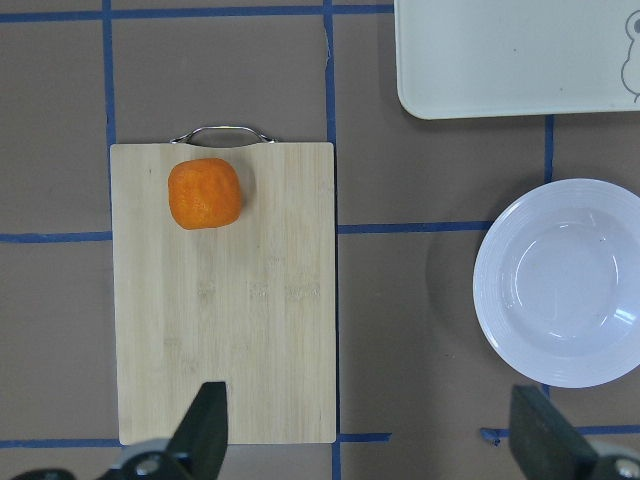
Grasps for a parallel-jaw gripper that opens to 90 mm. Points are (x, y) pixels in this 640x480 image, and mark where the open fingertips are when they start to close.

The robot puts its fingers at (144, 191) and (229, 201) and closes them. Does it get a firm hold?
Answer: No

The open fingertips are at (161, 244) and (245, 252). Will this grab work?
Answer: No

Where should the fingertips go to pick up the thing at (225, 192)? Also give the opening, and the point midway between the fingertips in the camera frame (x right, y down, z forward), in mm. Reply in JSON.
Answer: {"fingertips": [[162, 199], [249, 188]], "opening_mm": 88, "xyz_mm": [-116, -47, 460]}

